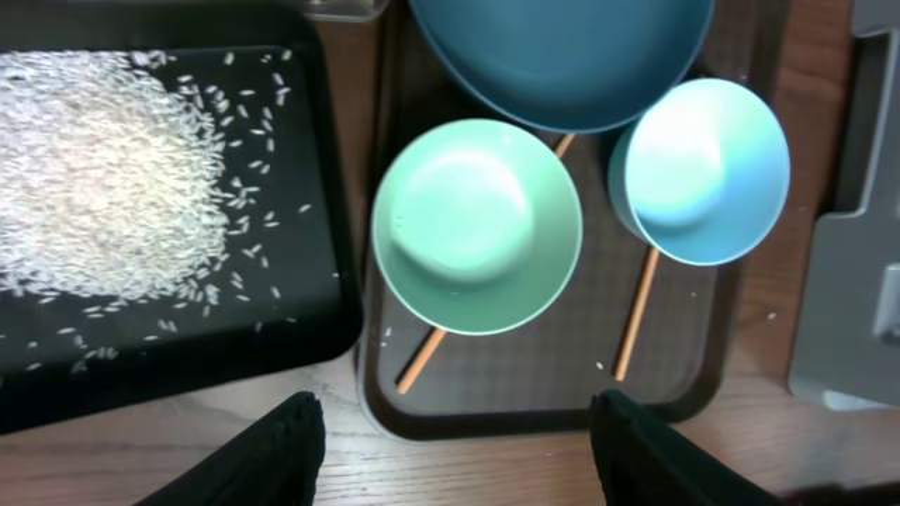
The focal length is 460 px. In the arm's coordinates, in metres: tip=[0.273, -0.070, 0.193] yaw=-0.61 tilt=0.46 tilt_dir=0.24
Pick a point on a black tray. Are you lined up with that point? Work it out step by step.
Black tray: at (217, 352)
Spot straight below the gripper: (355, 280)
Gap right in the image: about -0.078 m
Gap up in the image: about -0.044 m
Image right, in the arm's axes = (cos(yaw), sin(yaw)) = (cos(-0.61), sin(-0.61)) = (0.820, -0.573)
Image up, in the arm's axes = (-sin(yaw), cos(yaw)) = (0.573, 0.820)
Move = gap right * image right + gap up * image up = -0.078 * (0.820, -0.573) + (-0.044) * (0.573, 0.820) = (-0.089, 0.009) m
Target = tip + move = (0.273, -0.070) + (-0.089, 0.009) = (0.184, -0.061) m
Distance to move = sqrt((-0.089)^2 + 0.009^2) = 0.089 m
Lined up (within 0.02 m)? 0.089 >= 0.02, so no
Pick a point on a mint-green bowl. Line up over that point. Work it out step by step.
Mint-green bowl: at (476, 215)
Spot straight below the gripper: (355, 280)
Gap right in the image: about 0.080 m
Gap up in the image: about 0.035 m
Image right, in the arm's axes = (cos(yaw), sin(yaw)) = (cos(-0.61), sin(-0.61)) = (0.820, -0.573)
Image up, in the arm's axes = (-sin(yaw), cos(yaw)) = (0.573, 0.820)
Move = gap right * image right + gap up * image up = 0.080 * (0.820, -0.573) + 0.035 * (0.573, 0.820) = (0.086, -0.017) m
Target = tip + move = (0.273, -0.070) + (0.086, -0.017) = (0.359, -0.087) m
Distance to move = sqrt(0.086^2 + (-0.017)^2) = 0.088 m
Already lined up (within 0.02 m)? 0.088 >= 0.02, so no
